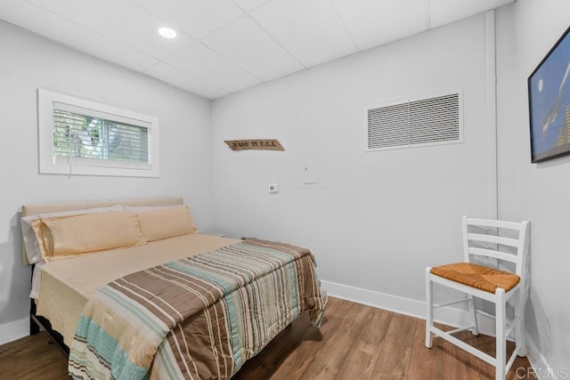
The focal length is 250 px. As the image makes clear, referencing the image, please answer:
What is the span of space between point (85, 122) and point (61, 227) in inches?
45.0

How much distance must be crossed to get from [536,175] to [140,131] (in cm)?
367

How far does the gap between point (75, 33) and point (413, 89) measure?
3044mm

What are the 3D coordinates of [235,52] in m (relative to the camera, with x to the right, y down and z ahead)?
(-0.50, -1.39, 2.50)

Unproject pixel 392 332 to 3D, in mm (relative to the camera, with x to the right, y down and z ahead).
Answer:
(891, 1183, 2047)

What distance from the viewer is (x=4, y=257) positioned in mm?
2012

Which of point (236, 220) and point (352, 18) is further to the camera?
point (236, 220)

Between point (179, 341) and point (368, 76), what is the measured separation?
2.64m

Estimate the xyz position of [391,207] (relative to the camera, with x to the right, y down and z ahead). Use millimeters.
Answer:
(1029, 172, 2383)

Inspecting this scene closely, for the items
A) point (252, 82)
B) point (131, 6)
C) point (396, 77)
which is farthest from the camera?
point (252, 82)

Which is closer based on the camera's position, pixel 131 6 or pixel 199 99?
pixel 131 6

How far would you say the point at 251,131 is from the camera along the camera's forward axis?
3.35 meters

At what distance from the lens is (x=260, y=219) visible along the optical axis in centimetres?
329

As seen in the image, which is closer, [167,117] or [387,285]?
[387,285]

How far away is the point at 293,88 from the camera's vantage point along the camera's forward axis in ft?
9.75

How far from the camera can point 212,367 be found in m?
1.21

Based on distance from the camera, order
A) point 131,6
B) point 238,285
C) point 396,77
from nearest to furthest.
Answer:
1. point 238,285
2. point 131,6
3. point 396,77

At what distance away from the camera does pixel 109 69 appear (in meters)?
2.64

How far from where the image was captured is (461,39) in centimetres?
206

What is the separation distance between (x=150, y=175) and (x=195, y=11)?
188cm

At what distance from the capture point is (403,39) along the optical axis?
2.32 m

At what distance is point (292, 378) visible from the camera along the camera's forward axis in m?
1.57

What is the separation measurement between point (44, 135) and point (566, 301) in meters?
3.83
